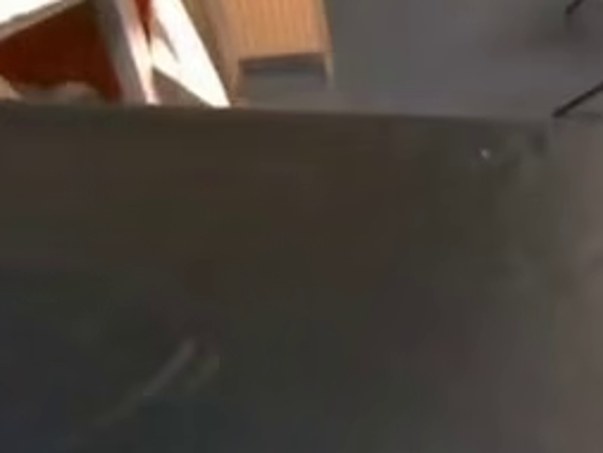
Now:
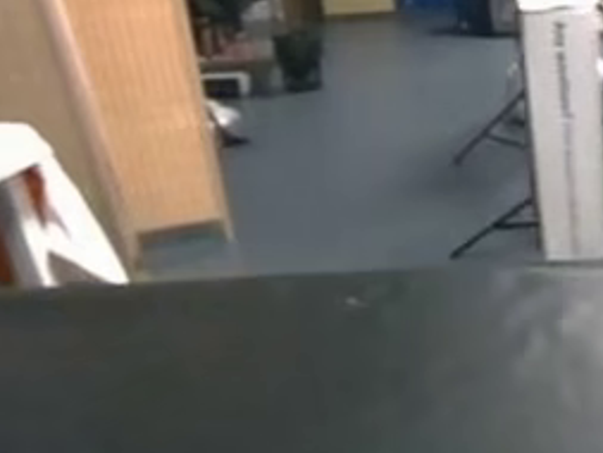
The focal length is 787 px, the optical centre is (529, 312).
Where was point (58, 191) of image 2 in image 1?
[164, 4]
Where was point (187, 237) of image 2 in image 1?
[287, 68]
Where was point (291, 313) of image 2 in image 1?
[416, 159]
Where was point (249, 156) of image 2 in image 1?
out of view
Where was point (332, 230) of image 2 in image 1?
[434, 74]
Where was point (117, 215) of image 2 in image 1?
[221, 39]
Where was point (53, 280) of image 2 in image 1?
[157, 99]
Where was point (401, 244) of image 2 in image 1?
[505, 96]
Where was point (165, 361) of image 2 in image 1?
[275, 200]
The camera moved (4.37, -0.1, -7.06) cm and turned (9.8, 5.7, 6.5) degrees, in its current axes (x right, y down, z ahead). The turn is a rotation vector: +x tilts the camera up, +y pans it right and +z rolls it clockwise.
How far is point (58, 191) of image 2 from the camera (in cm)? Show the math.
Same point in image 1: (164, 4)
Lens distortion: small
Corrected for the turn = (164, 4) rotated by (-9.8, -5.7, -6.5) degrees = (58, 186)
Shift in y = 186 − 191 = -5 px, too small to triangulate
Depth by eye ≈ 121.9 cm
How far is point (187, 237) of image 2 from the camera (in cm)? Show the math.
Same point in image 1: (287, 68)
Lens distortion: small
Corrected for the turn = (287, 68) rotated by (-9.8, -5.7, -6.5) degrees = (190, 236)
Shift in x = 190 − 187 = 3 px, too small to triangulate
Depth by eye ≈ 281.4 cm
